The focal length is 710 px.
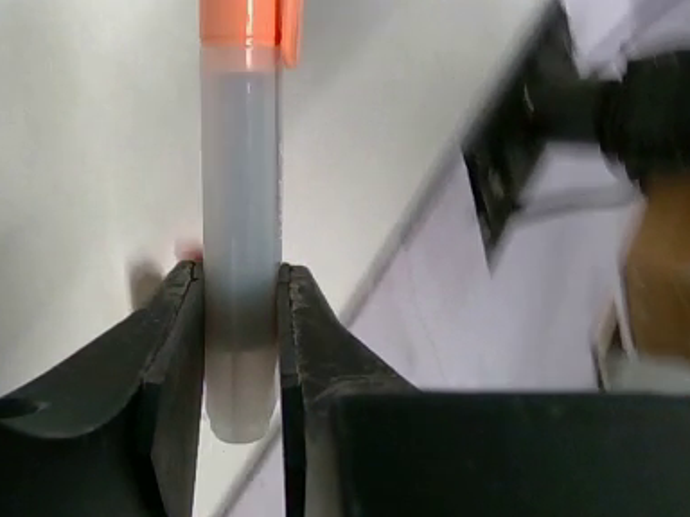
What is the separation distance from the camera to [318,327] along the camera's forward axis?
10.5 centimetres

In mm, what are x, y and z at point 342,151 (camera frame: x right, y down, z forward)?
(-2, -58, 379)

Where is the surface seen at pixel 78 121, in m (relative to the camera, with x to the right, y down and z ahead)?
(-0.095, -0.049, 0.240)

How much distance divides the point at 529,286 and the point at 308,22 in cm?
39.5

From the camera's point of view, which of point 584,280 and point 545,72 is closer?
point 545,72

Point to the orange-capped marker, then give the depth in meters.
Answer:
[241, 33], 0.118 meters

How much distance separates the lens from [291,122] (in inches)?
13.36

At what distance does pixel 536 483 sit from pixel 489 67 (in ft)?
1.68

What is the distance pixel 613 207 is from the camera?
2.828 ft

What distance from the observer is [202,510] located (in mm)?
336

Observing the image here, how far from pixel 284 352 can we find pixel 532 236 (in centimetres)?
57.7

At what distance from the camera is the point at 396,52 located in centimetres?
40.8

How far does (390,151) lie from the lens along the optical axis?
42.1cm

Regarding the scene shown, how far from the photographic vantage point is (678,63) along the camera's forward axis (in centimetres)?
47.7

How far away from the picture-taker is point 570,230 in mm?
737

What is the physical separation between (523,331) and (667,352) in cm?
45.1

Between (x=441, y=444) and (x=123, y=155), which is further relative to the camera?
(x=123, y=155)
